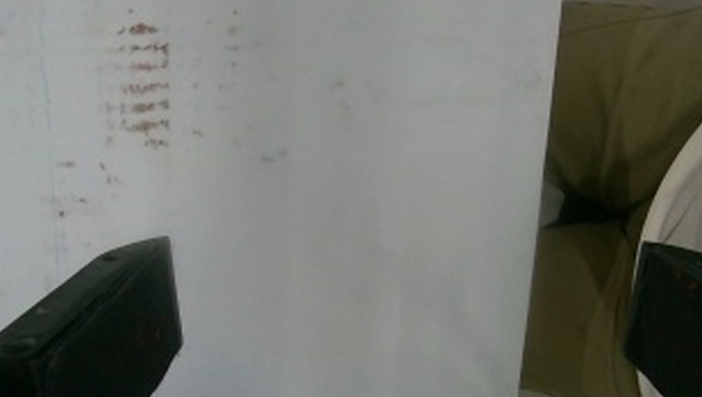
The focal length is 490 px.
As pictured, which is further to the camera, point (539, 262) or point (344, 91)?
point (539, 262)

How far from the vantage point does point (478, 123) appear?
0.287 meters

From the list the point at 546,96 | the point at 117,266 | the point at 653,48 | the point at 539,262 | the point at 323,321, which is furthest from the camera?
the point at 539,262

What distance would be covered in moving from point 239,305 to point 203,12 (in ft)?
0.579

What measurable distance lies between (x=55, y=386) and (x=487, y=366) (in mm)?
279

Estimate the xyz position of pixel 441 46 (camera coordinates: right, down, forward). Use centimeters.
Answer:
(5.1, -8.6, 28.4)

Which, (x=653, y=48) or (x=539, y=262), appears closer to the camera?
(x=653, y=48)

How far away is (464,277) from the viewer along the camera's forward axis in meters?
0.296

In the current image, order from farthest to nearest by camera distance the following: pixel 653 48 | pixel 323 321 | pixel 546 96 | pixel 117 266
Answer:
1. pixel 653 48
2. pixel 323 321
3. pixel 546 96
4. pixel 117 266

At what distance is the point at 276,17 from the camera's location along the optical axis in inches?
11.32

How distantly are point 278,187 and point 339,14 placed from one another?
4.15 inches

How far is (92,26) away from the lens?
11.57 inches

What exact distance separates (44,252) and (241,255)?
4.96 inches

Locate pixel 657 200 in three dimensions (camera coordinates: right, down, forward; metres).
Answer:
(0.222, 0.002, 0.356)

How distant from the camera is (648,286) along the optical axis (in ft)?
0.284

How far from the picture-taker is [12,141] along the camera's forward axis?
30.2 cm

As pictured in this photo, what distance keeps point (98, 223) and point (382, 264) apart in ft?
0.584

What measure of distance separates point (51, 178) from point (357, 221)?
7.52 inches

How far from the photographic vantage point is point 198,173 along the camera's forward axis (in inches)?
11.82

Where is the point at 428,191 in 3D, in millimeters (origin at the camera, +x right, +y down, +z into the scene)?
(46, -4, 294)

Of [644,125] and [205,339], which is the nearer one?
[205,339]

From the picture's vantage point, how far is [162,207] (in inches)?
11.93

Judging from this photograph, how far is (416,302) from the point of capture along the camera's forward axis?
302 millimetres
